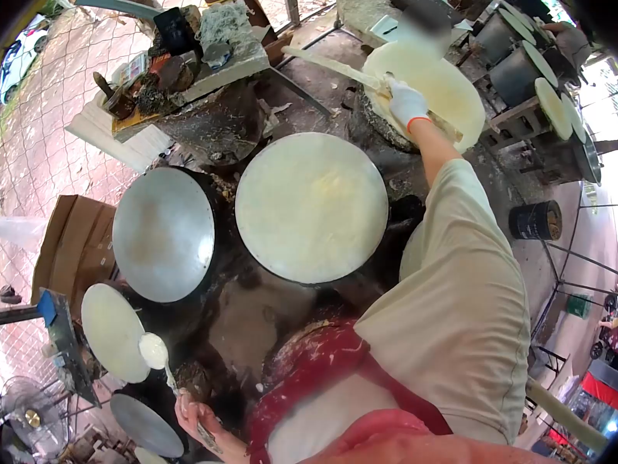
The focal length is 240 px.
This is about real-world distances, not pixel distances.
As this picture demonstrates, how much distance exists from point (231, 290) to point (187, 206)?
2.925 feet

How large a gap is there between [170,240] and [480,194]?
2.239 feet

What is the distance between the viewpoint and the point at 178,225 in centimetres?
56.4

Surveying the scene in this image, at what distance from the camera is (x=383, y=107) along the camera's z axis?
53.7cm

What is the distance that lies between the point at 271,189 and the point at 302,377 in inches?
17.27

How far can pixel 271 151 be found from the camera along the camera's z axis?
0.59 meters

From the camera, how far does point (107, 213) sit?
1056 millimetres

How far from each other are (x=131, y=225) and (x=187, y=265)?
8.68 inches

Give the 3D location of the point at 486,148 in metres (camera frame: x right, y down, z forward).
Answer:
(1.424, -0.700, 1.435)

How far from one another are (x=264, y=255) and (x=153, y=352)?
0.37 metres

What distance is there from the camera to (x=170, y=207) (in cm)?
55.9

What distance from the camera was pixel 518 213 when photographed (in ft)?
4.52

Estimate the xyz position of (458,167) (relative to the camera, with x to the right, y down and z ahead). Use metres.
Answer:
(0.233, -0.104, 0.309)

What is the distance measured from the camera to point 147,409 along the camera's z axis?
1.643 ft

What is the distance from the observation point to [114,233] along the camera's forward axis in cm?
55.8

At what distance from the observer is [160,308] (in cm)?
83.8

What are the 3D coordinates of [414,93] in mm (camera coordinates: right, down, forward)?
(245, -324, 445)
